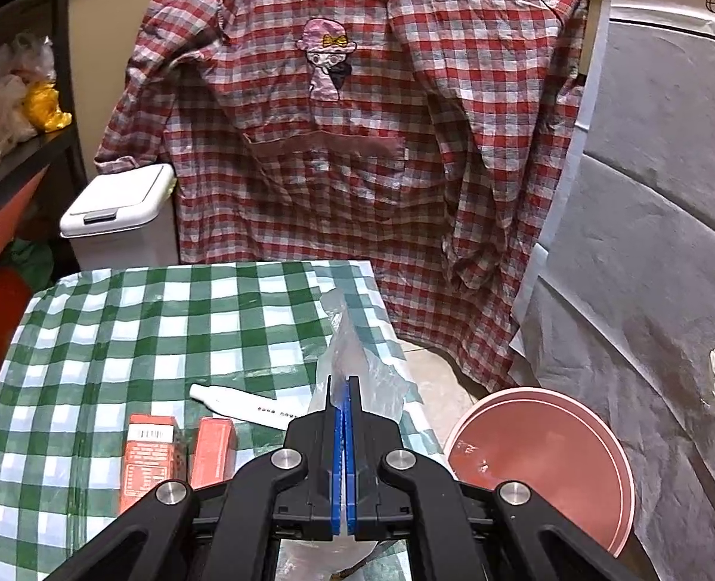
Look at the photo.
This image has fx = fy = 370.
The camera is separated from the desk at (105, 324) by 14 inches.
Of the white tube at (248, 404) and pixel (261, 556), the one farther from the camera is the white tube at (248, 404).
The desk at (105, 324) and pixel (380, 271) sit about 21 inches from each other.
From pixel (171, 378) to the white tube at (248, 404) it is 3 inches.
